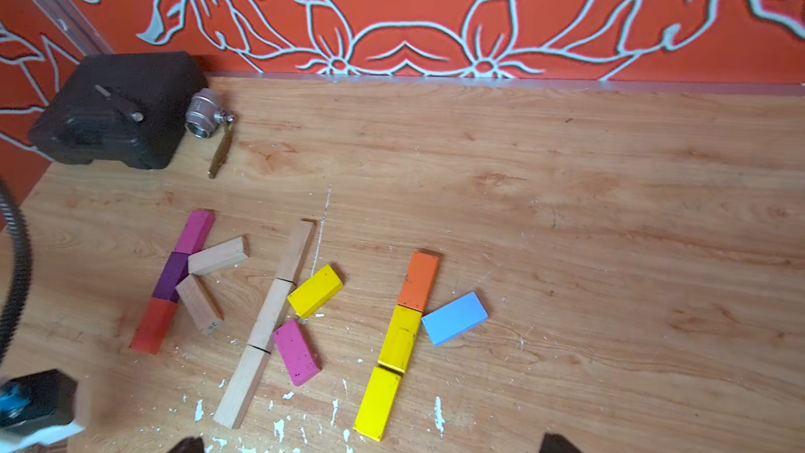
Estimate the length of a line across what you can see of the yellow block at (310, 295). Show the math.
Physical span ≈ 5.9 cm
Edge pixels: (294, 309), (337, 275)
Span in pixels = √((337 - 294)² + (309 - 275)²) = 55 px
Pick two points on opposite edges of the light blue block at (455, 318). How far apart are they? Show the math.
Physical span ≈ 6.1 cm
Edge pixels: (427, 333), (481, 305)
Span in pixels = √((481 - 427)² + (333 - 305)²) = 61 px
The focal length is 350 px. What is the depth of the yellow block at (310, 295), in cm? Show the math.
Depth = focal length × physical span / span in pixels = 350 × 5.9 / 55 = 37.5 cm
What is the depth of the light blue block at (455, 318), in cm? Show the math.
Depth = focal length × physical span / span in pixels = 350 × 6.1 / 61 = 35.0 cm
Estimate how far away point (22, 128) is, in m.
0.611
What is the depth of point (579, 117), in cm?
44.8
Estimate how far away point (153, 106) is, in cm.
52.4
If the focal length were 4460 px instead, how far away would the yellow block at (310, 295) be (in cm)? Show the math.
Depth = focal length × physical span / span in pixels = 4460 × 5.9 / 55 = 478.4 cm
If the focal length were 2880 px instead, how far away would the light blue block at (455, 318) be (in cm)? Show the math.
Depth = focal length × physical span / span in pixels = 2880 × 6.1 / 61 = 288.0 cm
